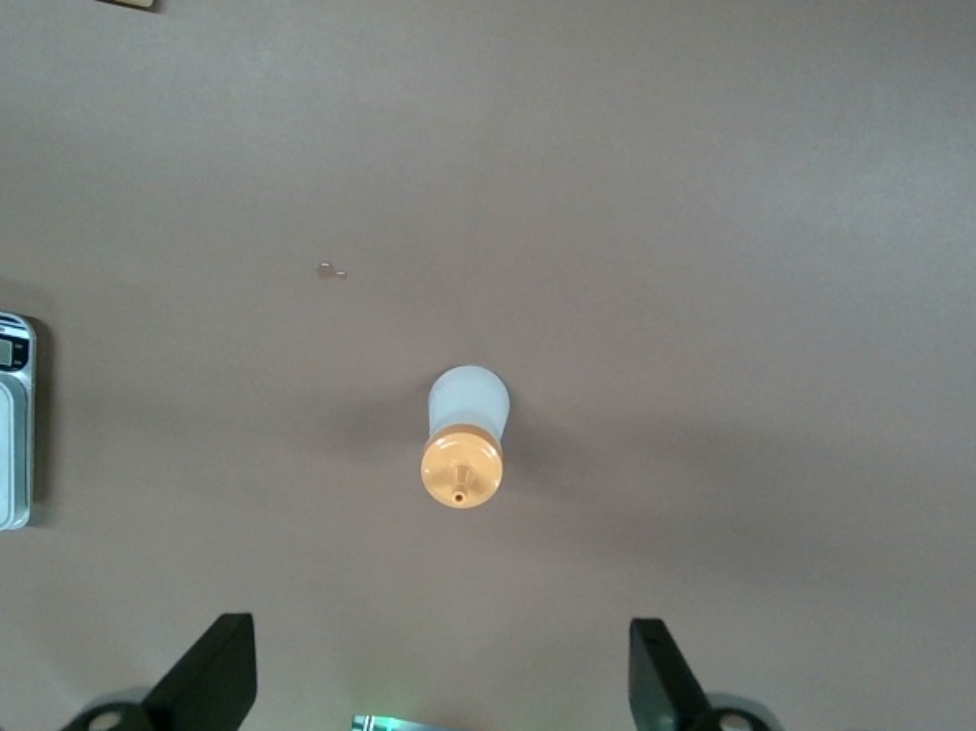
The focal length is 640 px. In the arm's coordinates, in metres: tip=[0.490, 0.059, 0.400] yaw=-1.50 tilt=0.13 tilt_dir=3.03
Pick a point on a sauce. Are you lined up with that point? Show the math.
Sauce: pixel (461, 439)
Spot straight below the gripper: (483, 354)
Gap right in the image ≈ -0.011 m
Gap up in the image ≈ -0.027 m
Image right, in the arm's axes = (cos(yaw), sin(yaw)) = (cos(-1.50), sin(-1.50)) = (0.071, -0.997)
Image up, in the arm's axes = (-sin(yaw), cos(yaw)) = (0.997, 0.071)
Move = gap right × image right + gap up × image up = -0.011 × (0.071, -0.997) + (-0.027) × (0.997, 0.071) = (-0.028, 0.009) m
Target = tip + move = (0.490, 0.059) + (-0.028, 0.009) = (0.462, 0.068) m
Length of the move = √((-0.028)² + 0.009²) = 0.029 m
Lined up (within 0.02 m)? 0.029 ≥ 0.02, so no
